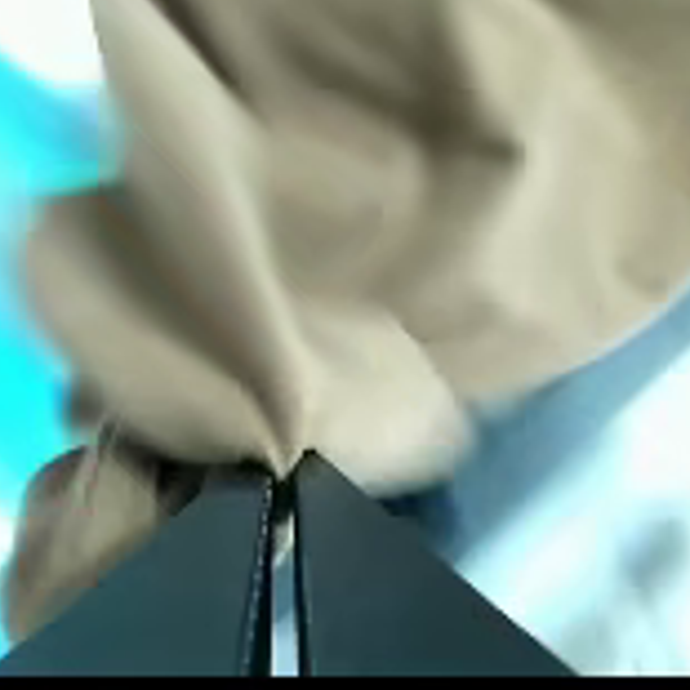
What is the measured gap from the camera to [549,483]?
0.552 metres

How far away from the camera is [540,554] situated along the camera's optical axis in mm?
545

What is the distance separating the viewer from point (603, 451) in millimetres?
577

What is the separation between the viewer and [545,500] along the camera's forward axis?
21.66 inches

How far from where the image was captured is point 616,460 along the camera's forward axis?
0.583 meters

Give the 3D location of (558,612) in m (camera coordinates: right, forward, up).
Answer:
(0.107, 0.548, -0.134)

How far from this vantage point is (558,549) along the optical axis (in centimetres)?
55.3

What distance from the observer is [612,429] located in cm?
58.2

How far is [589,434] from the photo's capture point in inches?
22.51

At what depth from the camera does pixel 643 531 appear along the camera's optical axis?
59.1cm

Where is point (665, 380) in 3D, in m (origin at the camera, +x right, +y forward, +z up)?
(0.179, 0.611, -0.020)
